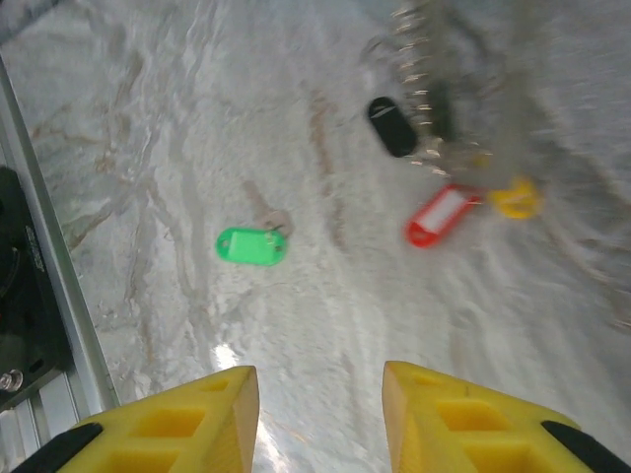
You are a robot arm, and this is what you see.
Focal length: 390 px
Question: I'd like to know the width of the dark key seen at <392, 126>. [cm] A rough figure will do. Number only.
Answer: 2

Question: What's the distance to the red key seen at <441, 215> from the camera position? [cm] A rough figure will do. Number only.
Answer: 21

Question: Measure the width of the green key seen at <251, 245> from the image. [cm] A rough figure will do. Number only.
Answer: 2

Question: For a 5 cm opening, is the yellow key seen at <515, 197> narrow enough?
Answer: yes

